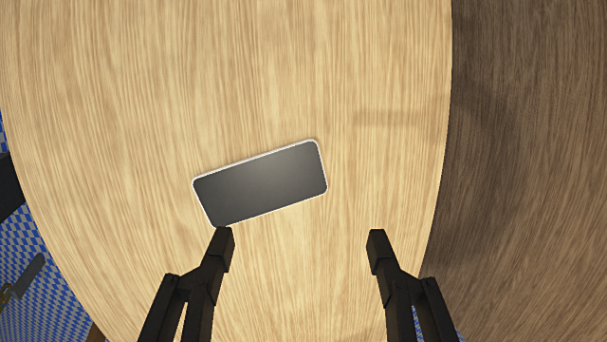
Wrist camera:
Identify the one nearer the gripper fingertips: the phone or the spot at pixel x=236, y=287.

the phone

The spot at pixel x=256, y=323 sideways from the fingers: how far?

0.082 metres left

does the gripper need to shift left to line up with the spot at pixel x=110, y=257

yes

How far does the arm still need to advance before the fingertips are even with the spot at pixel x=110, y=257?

0.100 metres

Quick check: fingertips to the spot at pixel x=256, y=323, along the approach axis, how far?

0.119 metres

